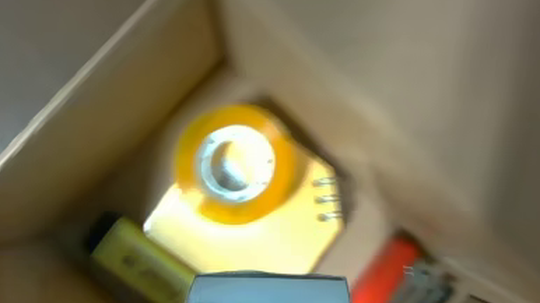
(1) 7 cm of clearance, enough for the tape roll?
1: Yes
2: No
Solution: 1
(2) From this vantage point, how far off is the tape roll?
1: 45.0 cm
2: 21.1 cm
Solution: 2
